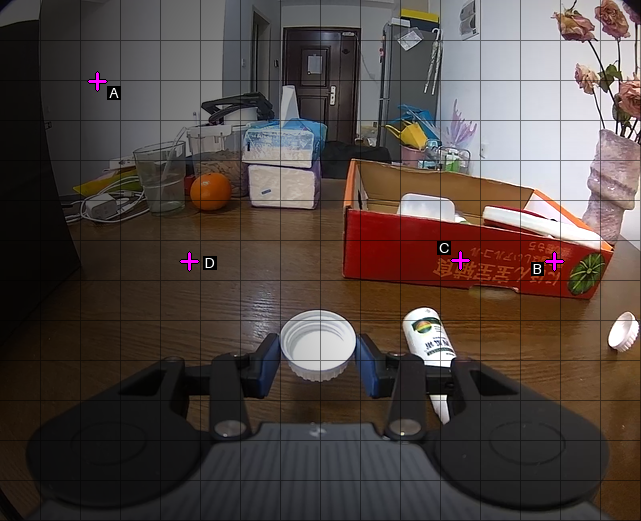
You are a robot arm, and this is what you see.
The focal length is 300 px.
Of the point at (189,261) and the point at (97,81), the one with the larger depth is the point at (97,81).
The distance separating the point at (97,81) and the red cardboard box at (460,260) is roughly 146 inches.
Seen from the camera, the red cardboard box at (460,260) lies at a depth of 10 inches.
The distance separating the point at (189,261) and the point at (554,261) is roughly 15 inches.
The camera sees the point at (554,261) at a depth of 9 inches.
